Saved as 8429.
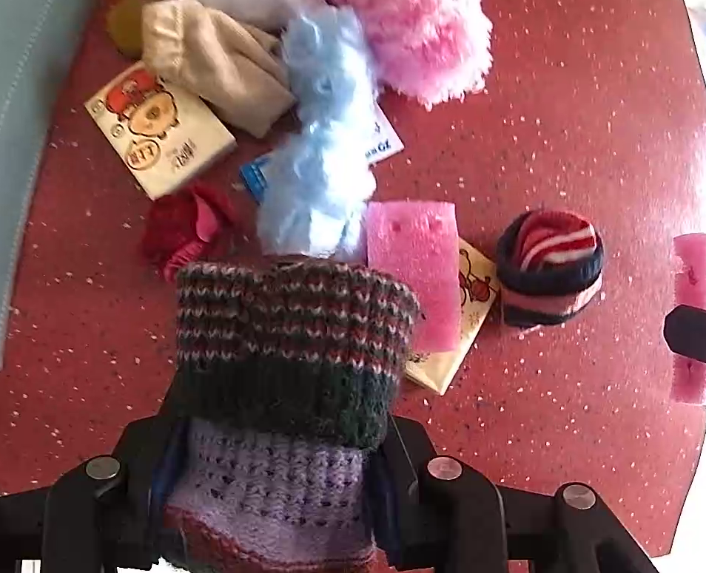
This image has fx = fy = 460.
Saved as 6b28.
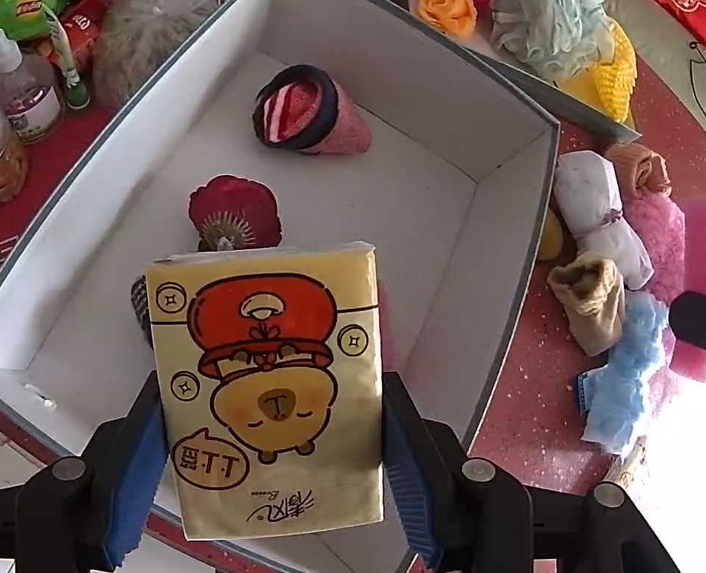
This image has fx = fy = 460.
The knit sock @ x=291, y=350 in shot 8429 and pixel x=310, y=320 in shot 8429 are 0.6 centimetres apart.
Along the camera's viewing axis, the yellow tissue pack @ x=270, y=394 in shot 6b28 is 10.0 centimetres out.
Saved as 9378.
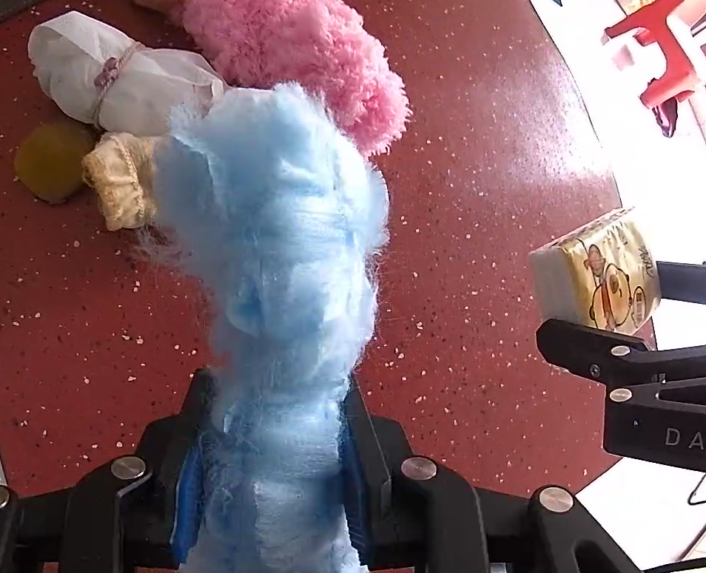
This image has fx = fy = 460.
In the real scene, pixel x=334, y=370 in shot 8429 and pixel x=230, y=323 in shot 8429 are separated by 2.1 centimetres, point to point.
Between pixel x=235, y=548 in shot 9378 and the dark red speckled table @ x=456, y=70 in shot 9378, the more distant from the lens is the dark red speckled table @ x=456, y=70 in shot 9378.
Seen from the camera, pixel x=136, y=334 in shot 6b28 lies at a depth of 23.8 centimetres.
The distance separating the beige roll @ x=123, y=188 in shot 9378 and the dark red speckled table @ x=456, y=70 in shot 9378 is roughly 28.7 centimetres.
